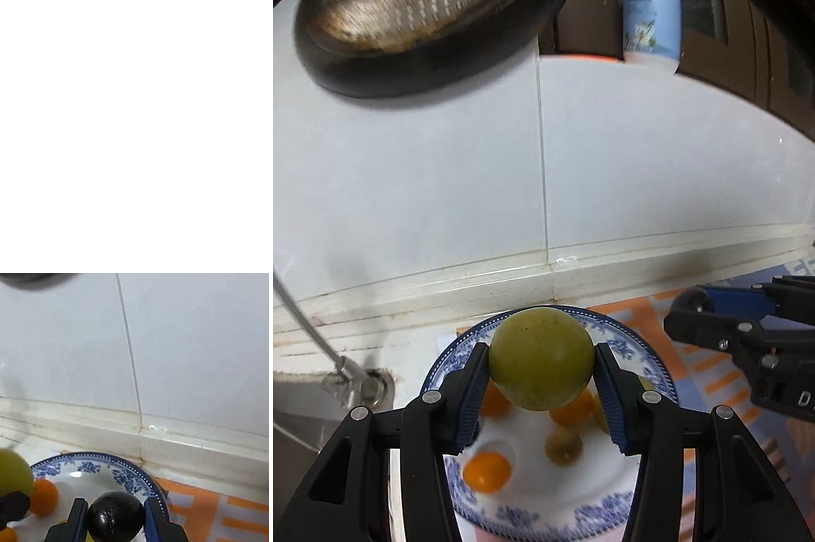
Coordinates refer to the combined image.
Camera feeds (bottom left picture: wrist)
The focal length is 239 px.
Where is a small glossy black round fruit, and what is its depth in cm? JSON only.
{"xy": [115, 520], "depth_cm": 10.2}
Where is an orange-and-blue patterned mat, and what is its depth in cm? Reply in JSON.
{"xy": [258, 530], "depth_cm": 19.2}
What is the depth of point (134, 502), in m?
0.109
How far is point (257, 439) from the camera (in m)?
0.214
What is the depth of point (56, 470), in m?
0.300
